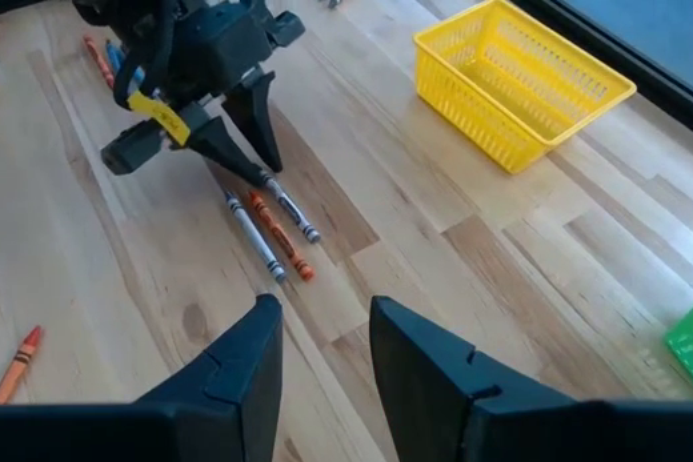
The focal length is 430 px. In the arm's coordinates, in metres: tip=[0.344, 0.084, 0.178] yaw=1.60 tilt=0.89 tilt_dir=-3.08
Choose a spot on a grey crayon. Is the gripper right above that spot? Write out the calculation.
Grey crayon: pixel (235, 205)
Spot straight below the gripper: (321, 421)
Offset right in the image ≈ -0.064 m
Offset up in the image ≈ 0.160 m
Image right, in the arm's axes = (cos(yaw), sin(yaw)) = (cos(1.60), sin(1.60)) = (-0.029, 1.000)
Image up, in the arm's axes = (-sin(yaw), cos(yaw)) = (-1.000, -0.029)
Move = offset right × image right + offset up × image up = -0.064 × (-0.029, 1.000) + 0.160 × (-1.000, -0.029) = (-0.158, -0.069) m
Goal = tip + move = (0.344, 0.084) + (-0.158, -0.069) = (0.186, 0.015) m
Length of the move = √((-0.158)² + (-0.069)²) = 0.172 m
Lined up (within 0.02 m)? 0.172 ≥ 0.02, so no
